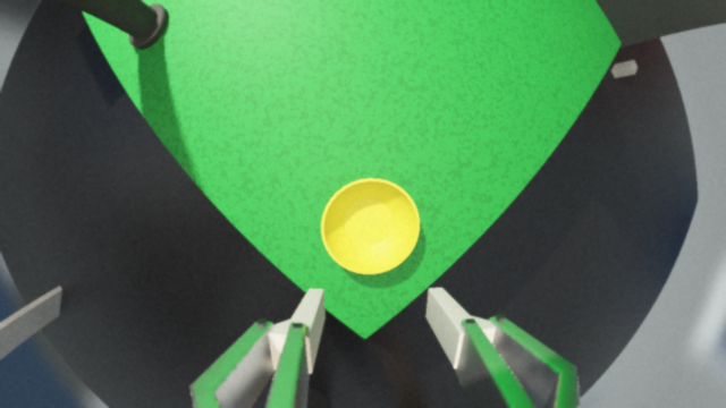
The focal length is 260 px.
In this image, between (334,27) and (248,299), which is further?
(248,299)

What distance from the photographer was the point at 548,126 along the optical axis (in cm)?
38.2

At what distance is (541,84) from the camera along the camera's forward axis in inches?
14.49

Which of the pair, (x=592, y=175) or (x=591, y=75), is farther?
(x=592, y=175)

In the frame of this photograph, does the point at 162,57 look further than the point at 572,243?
No

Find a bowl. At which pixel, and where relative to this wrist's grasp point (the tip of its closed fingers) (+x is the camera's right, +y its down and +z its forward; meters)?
[370,226], offset (0.003, -0.026, 0.236)

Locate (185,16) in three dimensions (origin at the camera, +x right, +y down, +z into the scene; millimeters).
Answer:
(-307, -325, 295)

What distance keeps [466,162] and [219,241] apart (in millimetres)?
1356

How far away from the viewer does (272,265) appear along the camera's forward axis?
4.417 feet

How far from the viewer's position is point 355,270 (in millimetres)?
352

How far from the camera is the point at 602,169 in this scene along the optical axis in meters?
1.450

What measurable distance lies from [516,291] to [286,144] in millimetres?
1801

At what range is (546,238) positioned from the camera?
4.860 feet

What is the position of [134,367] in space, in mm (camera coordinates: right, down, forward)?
(-2115, 1517, 1408)

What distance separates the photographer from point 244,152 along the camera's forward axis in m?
0.349

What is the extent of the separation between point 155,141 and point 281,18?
4.518ft

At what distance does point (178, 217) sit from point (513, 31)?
166.1 cm

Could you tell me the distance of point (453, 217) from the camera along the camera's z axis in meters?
0.393
